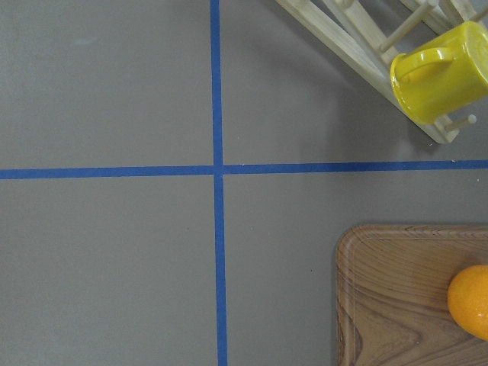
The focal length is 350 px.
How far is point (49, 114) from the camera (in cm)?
37.4
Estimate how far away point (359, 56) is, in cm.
38.4
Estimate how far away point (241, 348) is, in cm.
36.9
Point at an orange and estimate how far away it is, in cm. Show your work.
Position in the image: (473, 300)
Endpoints: (467, 268), (467, 331)
Size in pixels = 331 − 268 = 63 px
Physical size ≈ 6.0 cm
Distance = focal length × physical size / size in pixels = 350 × 6.0 / 63 = 33.3 cm
